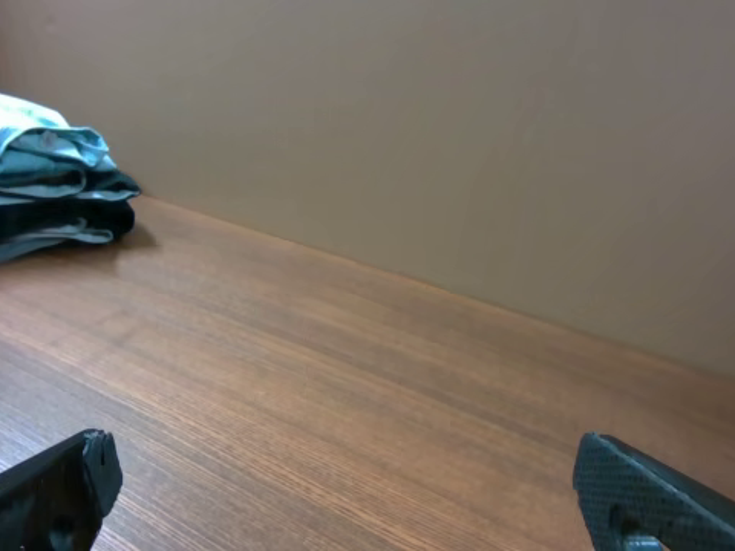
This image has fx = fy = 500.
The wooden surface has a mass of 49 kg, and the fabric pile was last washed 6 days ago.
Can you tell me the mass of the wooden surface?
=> The wooden surface has a mass of 49 kg.
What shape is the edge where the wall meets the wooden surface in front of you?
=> A straight line
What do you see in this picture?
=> A brown wood-grain surface against a plain wall, with a stack of folded fabric at the left and two dark gripper fingers at the bottom corners.
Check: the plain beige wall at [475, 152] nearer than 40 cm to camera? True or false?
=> False.
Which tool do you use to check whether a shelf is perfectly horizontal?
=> A spirit level
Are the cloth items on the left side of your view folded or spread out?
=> They are folded and stacked in a pile.
